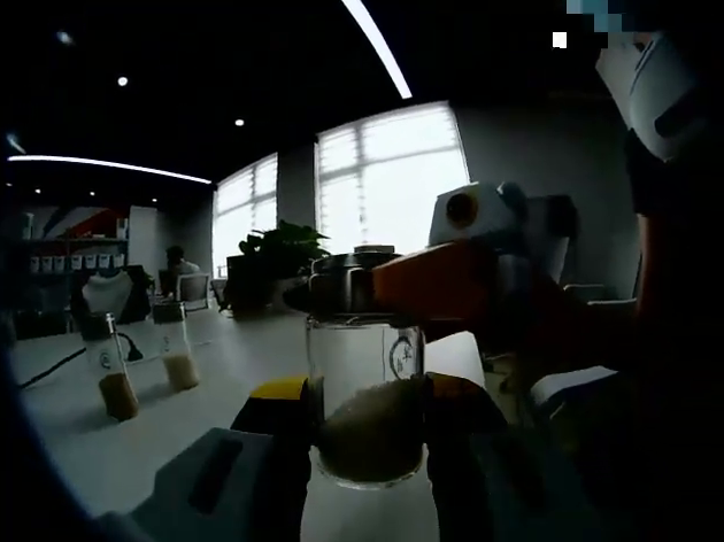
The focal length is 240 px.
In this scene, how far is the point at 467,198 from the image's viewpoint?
162 mm

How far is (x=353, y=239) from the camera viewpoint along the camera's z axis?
8.591ft

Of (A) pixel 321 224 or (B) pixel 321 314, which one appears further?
(A) pixel 321 224

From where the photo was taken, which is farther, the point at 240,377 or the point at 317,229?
the point at 317,229

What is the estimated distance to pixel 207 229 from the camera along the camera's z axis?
3.71m

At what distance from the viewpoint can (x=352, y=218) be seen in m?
2.62

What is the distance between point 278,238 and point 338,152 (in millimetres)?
2191

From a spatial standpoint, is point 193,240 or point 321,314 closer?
point 321,314

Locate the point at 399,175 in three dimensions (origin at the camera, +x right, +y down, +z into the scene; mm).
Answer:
(390, -1014, 2393)

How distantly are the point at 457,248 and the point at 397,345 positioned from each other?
0.123ft

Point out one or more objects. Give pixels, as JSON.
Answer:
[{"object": "glass seasoning bottle", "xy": [364, 363]}, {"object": "white table", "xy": [63, 443]}]

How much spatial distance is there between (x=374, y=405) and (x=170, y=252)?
289.5 centimetres

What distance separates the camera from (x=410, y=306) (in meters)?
0.06

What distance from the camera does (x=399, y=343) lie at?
0.08m

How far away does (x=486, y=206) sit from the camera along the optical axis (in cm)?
15.1

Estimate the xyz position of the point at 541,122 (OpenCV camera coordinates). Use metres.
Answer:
(1.886, -1.580, 1.648)

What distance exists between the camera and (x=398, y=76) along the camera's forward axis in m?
1.63
